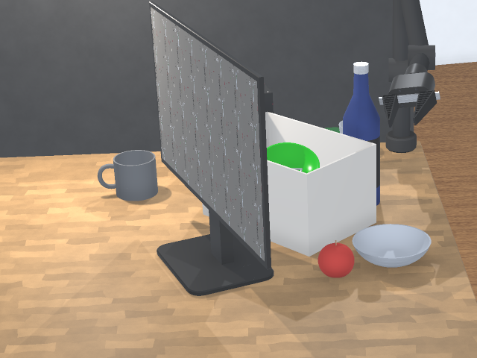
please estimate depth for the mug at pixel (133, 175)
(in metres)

From where the picture was taken, the mug at pixel (133, 175) is about 2.57 m away.

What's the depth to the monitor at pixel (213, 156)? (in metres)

Seen from the camera, the monitor at pixel (213, 156) lies at a depth of 2.16 m.

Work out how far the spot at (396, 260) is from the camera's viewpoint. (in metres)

The range from the camera to the spot at (396, 260) is 2.20 m.

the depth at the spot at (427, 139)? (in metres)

Looking through the camera, the spot at (427, 139) is about 4.95 m away.

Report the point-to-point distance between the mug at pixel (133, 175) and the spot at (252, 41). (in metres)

From the mug at pixel (133, 175) to the spot at (252, 41) it is 0.57 m.

